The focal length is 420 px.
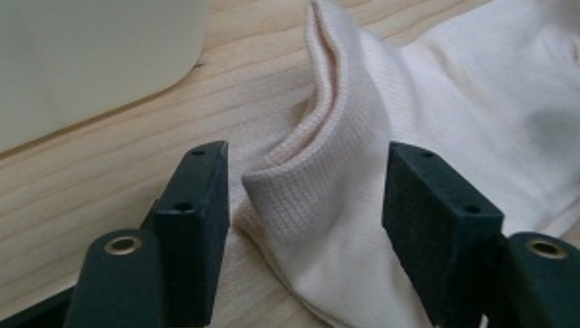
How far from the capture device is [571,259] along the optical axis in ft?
0.212

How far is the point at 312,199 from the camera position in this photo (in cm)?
9.6

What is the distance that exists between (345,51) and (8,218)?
0.318ft

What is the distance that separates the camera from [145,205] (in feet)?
0.376

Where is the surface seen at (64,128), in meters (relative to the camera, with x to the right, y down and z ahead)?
(-0.065, -0.010, 0.116)

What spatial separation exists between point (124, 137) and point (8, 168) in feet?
0.105

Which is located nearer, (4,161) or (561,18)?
(4,161)

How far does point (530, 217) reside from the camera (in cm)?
12.5

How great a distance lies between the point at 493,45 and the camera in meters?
0.165

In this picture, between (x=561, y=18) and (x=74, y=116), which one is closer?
(x=74, y=116)

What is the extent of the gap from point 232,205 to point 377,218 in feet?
0.119

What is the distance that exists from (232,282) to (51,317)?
0.176 ft

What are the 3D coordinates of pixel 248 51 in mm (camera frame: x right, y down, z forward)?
(-15, -42, 153)

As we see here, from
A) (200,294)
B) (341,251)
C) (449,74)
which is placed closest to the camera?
(200,294)

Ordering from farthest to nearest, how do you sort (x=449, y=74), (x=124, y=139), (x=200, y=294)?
(x=449, y=74)
(x=124, y=139)
(x=200, y=294)

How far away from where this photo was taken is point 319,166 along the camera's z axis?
97mm

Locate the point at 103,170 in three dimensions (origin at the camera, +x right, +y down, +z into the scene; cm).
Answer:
(-5.4, 0.2, 11.7)

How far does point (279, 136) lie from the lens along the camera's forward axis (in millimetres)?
136

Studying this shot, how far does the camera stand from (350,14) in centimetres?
17.6

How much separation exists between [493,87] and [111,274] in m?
0.148

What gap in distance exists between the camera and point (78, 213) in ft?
0.359

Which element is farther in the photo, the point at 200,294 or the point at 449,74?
the point at 449,74

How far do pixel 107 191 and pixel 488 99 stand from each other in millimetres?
132
